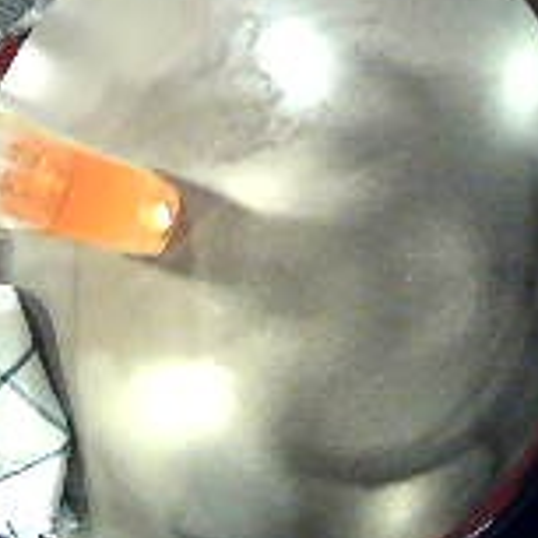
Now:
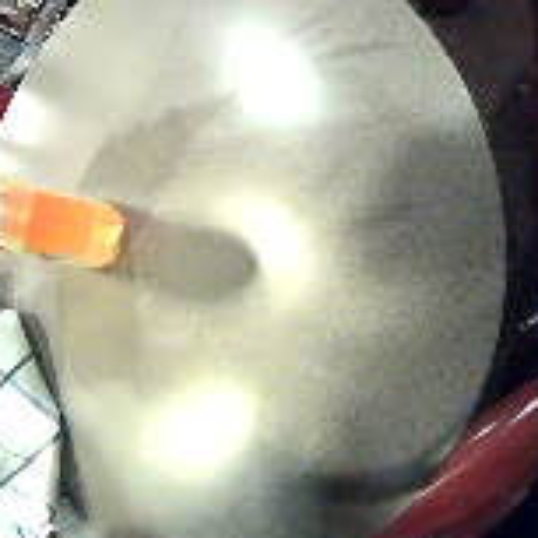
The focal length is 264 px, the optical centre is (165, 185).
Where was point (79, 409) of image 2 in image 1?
[91, 417]
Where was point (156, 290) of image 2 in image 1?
[222, 297]
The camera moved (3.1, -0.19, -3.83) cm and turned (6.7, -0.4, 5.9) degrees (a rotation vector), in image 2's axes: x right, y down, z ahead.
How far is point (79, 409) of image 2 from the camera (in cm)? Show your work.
In image 1: (91, 417)
Lens distortion: too large to triangulate
Estimated depth ~ 13.8 cm
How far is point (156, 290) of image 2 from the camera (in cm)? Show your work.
In image 1: (222, 297)
Lens distortion: too large to triangulate
Estimated depth ~ 12.5 cm
